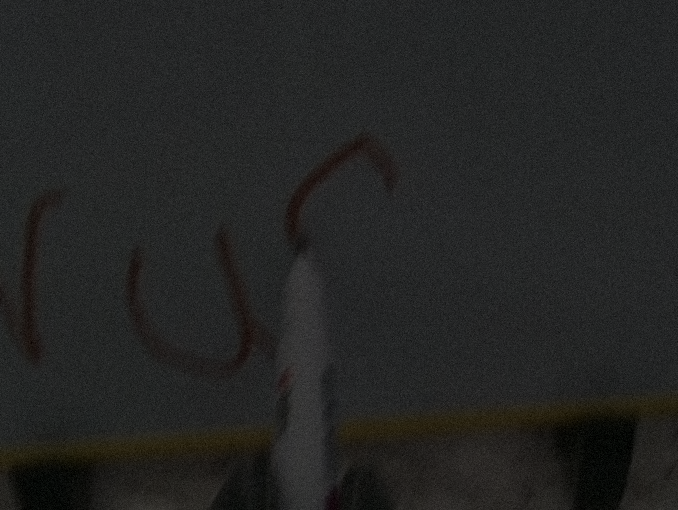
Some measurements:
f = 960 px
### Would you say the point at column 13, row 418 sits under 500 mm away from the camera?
yes

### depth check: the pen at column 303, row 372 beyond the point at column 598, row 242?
no

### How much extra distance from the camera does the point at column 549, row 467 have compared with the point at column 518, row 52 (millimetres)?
Approximately 88 mm.

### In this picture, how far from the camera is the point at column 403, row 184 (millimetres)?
Estimated at 184 mm.

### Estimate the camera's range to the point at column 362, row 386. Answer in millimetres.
It's 224 mm away.

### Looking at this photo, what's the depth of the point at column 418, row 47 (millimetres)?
Around 164 mm.

